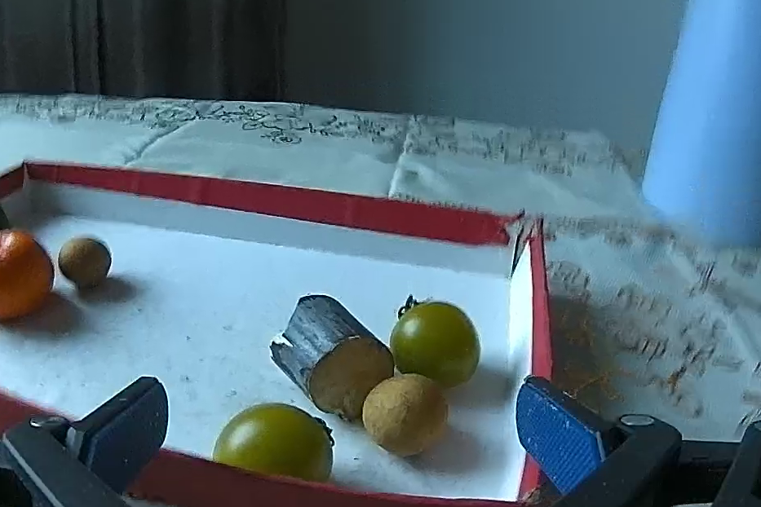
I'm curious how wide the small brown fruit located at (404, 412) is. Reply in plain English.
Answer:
A grasp on the small brown fruit located at (404, 412) requires a jaw opening of about 2.8 centimeters.
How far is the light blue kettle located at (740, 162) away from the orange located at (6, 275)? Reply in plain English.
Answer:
The distance separating the light blue kettle located at (740, 162) and the orange located at (6, 275) is roughly 46.5 centimeters.
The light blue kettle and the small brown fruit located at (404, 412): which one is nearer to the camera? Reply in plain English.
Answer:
In this photo, of the light blue kettle and the small brown fruit located at (404, 412), the one closer to the camera is the small brown fruit.
